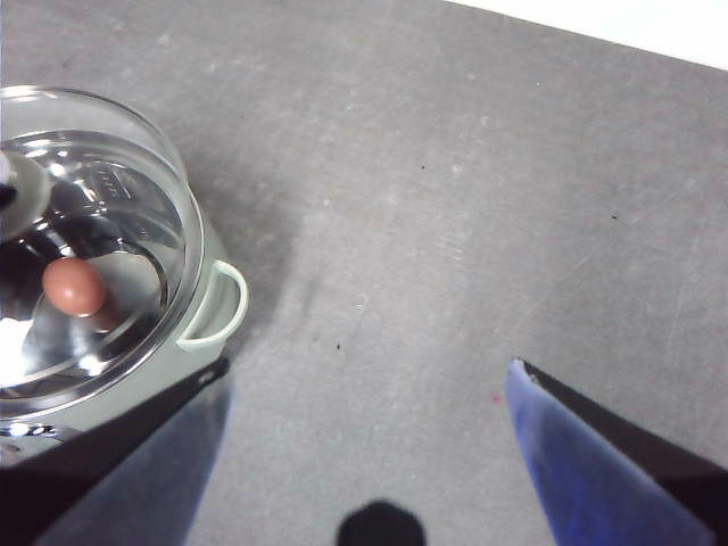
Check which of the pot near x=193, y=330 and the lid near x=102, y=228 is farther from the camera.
I'd go with the lid.
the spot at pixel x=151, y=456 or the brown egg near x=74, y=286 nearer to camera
Pretty sure it's the spot at pixel x=151, y=456.
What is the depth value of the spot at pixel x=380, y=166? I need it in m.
About 0.597 m from the camera.
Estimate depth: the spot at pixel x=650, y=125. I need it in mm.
It's 647 mm away.
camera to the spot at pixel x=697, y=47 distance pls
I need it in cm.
Approximately 68.7 cm.
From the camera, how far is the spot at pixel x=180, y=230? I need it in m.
Looks like 0.424 m.
